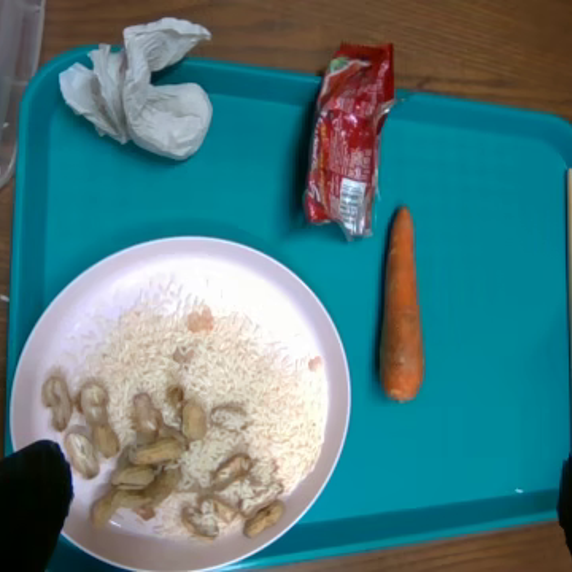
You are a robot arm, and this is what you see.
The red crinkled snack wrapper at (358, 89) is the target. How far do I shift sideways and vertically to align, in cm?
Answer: 2.8 to the right and 4.0 up
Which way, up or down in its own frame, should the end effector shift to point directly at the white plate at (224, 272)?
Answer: down
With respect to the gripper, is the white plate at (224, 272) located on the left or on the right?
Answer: left
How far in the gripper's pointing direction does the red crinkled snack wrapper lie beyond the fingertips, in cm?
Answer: 28.9
